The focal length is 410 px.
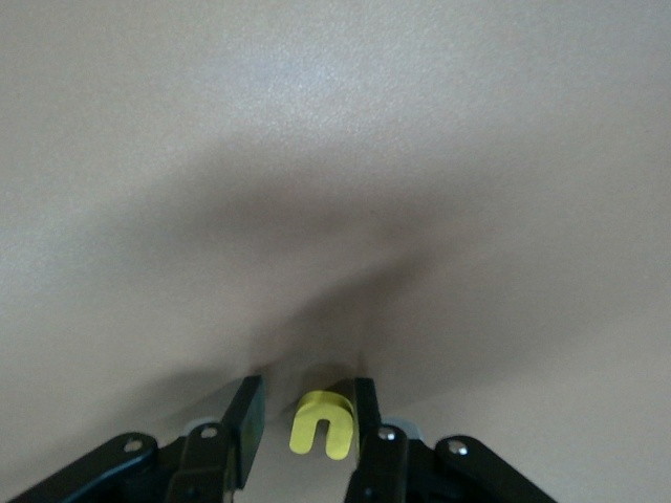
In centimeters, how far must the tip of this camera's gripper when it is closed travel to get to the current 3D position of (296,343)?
2.7

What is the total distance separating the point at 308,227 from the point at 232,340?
5.3 centimetres

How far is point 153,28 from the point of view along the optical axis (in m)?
0.131

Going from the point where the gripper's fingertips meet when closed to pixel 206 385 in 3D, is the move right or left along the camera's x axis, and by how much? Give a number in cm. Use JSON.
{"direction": "left", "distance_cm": 4.2}

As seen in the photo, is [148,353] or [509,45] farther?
[148,353]

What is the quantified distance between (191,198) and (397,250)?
0.250 feet

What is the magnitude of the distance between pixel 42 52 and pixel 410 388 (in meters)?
0.176

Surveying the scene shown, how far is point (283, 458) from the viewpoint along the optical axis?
6.63 inches

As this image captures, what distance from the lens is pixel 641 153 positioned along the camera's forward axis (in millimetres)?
140

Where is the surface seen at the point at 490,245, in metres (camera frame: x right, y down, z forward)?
(0.055, -0.003, 0.147)

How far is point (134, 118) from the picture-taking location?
0.137 m

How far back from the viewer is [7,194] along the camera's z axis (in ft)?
0.469

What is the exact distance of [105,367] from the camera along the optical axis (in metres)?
0.158

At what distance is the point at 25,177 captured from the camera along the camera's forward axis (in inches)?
5.57

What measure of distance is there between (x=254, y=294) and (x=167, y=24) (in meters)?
0.095

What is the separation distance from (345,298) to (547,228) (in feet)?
0.255

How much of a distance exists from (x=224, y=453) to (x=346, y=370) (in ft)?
0.202

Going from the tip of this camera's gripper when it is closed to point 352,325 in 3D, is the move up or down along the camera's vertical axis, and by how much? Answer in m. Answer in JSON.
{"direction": "up", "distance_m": 0.032}

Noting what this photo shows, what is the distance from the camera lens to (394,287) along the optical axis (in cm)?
15.1

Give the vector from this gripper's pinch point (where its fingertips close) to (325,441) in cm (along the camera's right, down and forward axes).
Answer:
(0.6, 1.8, 0.2)

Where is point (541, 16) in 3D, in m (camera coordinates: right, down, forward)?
(0.066, -0.077, 0.130)

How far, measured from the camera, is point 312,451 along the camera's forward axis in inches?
6.60

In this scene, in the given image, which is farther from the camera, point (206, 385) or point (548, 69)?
point (206, 385)

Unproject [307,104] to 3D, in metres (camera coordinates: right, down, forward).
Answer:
(-0.010, -0.050, 0.136)

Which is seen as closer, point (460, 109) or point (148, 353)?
point (460, 109)
